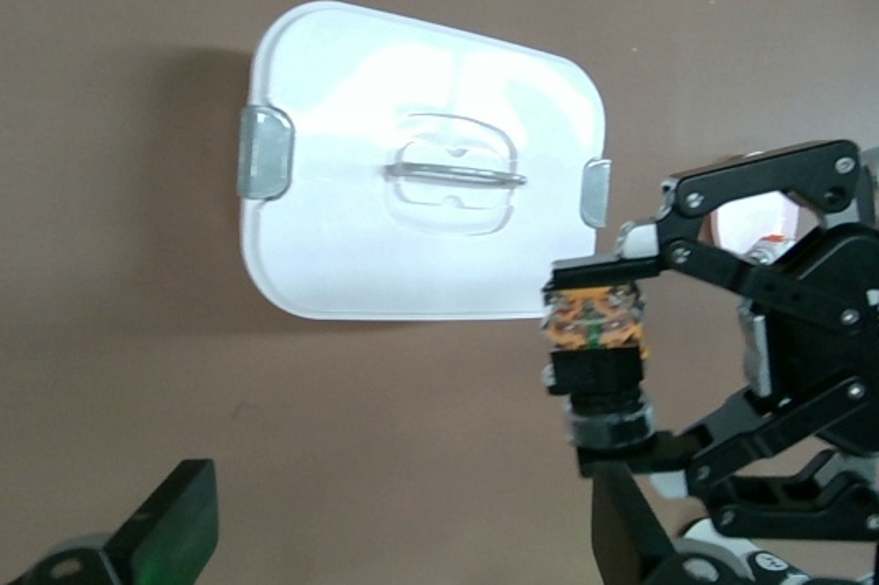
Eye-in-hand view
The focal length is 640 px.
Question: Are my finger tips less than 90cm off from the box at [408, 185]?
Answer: Yes

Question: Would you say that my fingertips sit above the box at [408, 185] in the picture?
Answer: No.

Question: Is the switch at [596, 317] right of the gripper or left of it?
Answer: The switch at [596, 317] lies to the gripper's right.

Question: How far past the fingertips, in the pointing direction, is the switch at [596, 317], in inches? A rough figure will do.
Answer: Moving straight along its axis, the tool tip reaches the level of the switch at [596, 317] after 2in.

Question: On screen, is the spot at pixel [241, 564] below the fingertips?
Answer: Yes.

